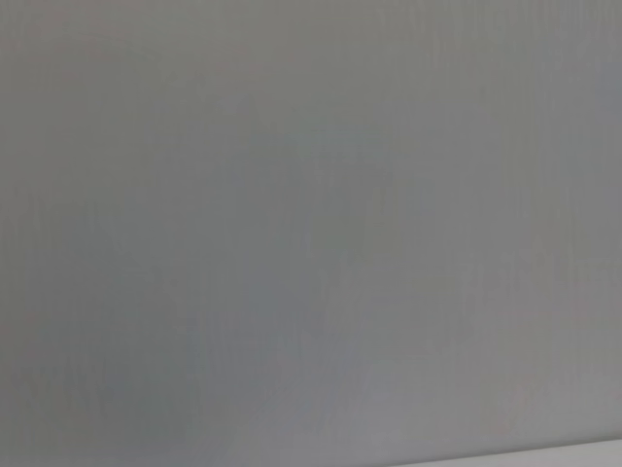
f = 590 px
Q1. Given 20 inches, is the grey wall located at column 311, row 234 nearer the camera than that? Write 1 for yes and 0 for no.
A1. 1

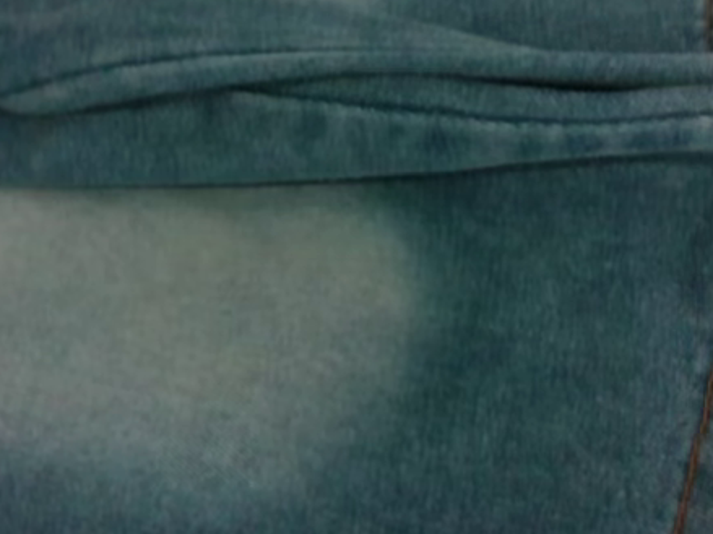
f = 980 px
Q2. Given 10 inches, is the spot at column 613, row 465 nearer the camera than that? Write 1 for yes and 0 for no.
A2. 1

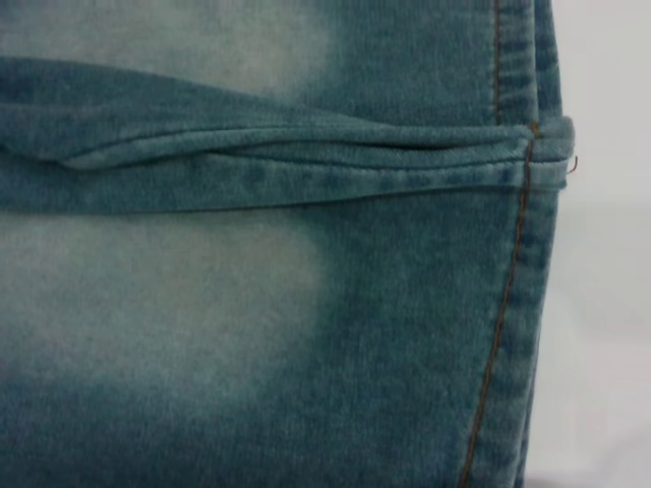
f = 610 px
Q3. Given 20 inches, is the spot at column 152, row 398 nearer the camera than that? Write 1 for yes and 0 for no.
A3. 1

